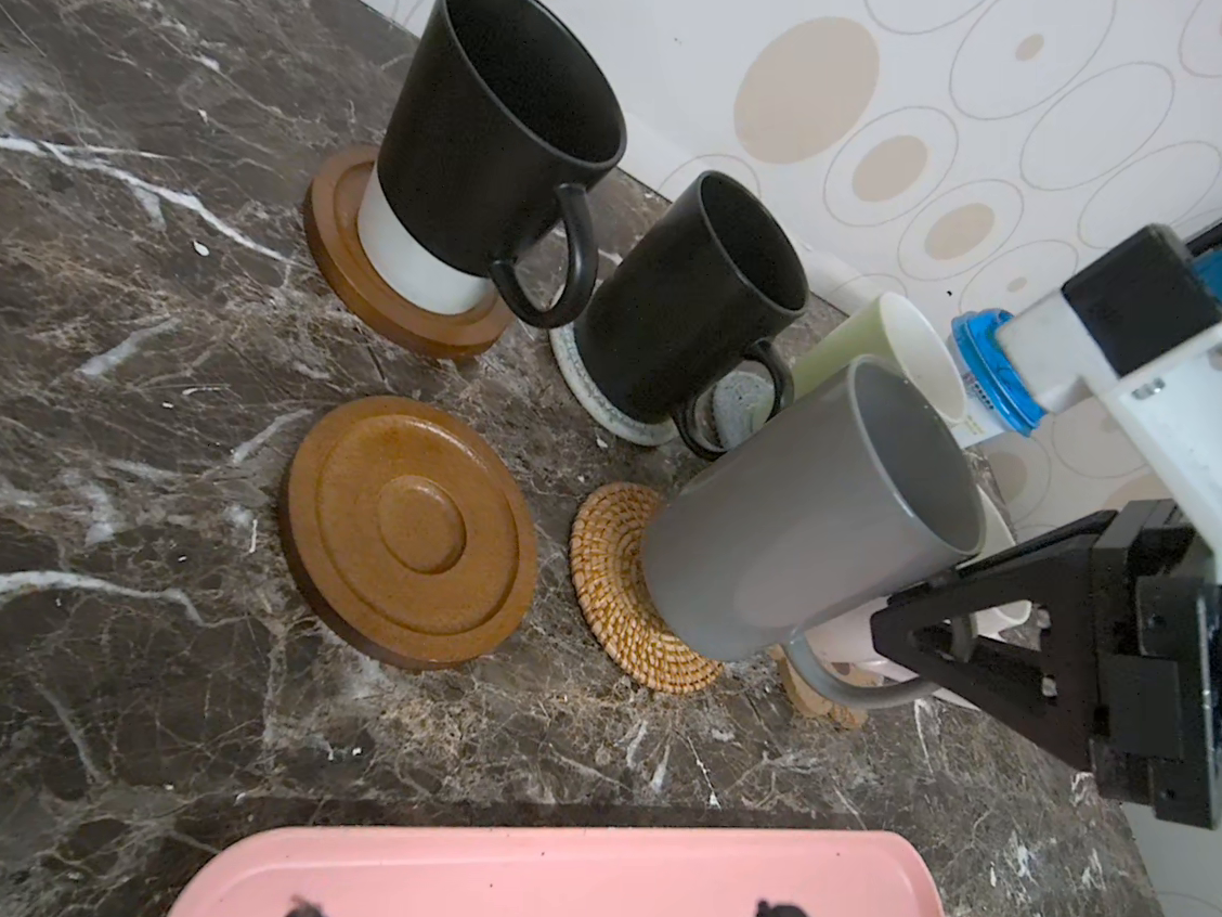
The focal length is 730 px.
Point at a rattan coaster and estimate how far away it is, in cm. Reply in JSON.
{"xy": [619, 508], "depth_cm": 37.7}
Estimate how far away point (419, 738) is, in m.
0.268
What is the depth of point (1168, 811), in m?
0.196
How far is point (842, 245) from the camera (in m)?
0.671
